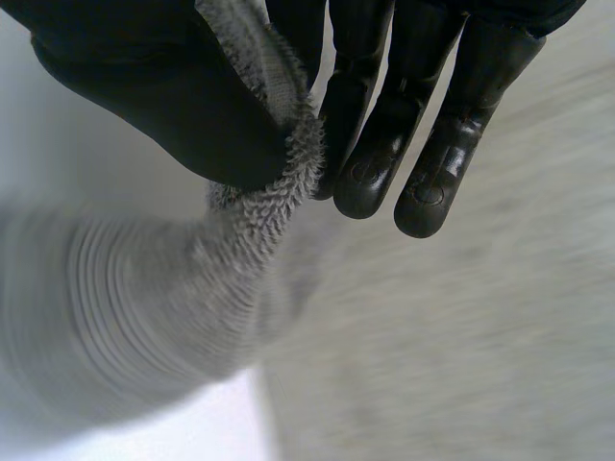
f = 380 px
Along the camera's viewing axis, the surface at 292,324 is 62.4 cm out.
The distance of the surface at 505,257 from the surface at 425,380 is about 22.1 cm.
The camera is separated from the surface at 561,92 by 58.8 cm.
The picture puts the surface at 361,235 at a depth of 62.3 cm.
The surface at 527,84 appears at a camera distance of 60.0 cm.
As far as I can tell, the surface at 425,380 is 56.3 cm from the camera.
